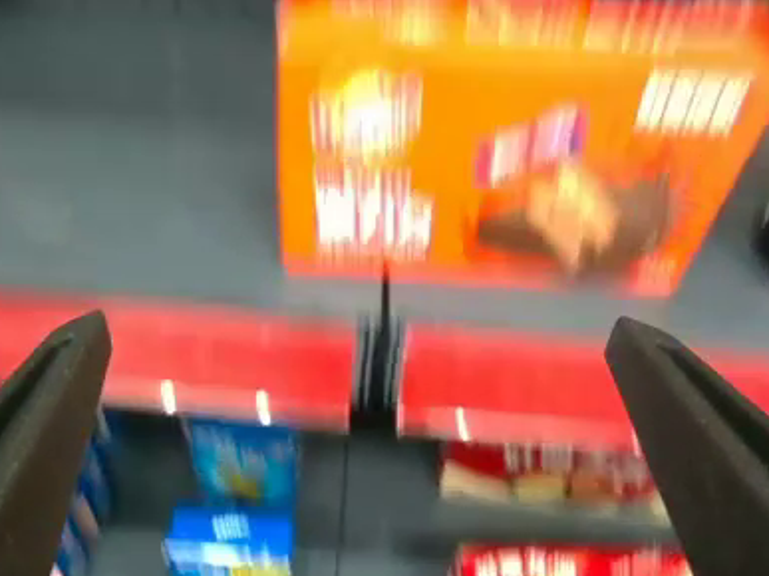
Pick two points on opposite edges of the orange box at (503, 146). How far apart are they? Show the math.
Physical size ≈ 15.2 cm
Edge pixels: (279, 146), (754, 146)
Apparent size = 754 − 279 = 475 px
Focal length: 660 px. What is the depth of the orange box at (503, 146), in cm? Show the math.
Distance from the camera = focal length × physical size / apparent size = 660 × 15.2 / 475 = 21.1 cm
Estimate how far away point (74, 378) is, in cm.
10.2
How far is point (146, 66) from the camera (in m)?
0.360
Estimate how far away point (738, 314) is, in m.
0.246
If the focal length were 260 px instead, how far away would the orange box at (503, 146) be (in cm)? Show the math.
Distance from the camera = focal length × physical size / apparent size = 260 × 15.2 / 475 = 8.3 cm
